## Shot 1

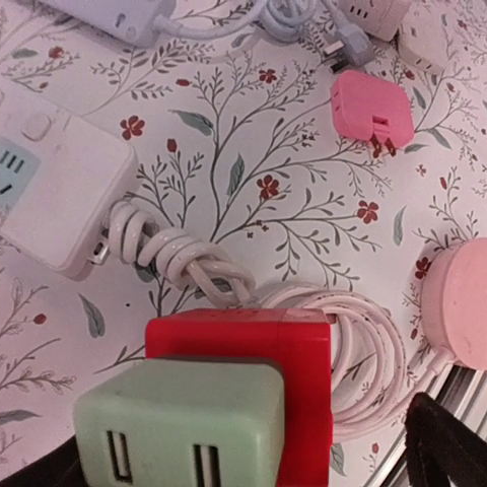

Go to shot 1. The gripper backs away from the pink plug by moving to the left.
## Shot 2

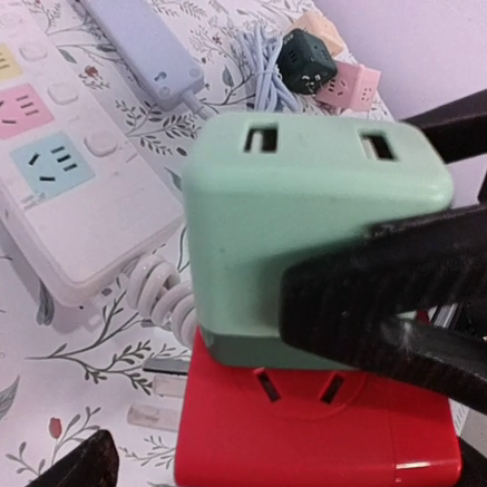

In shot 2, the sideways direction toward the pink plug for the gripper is right.
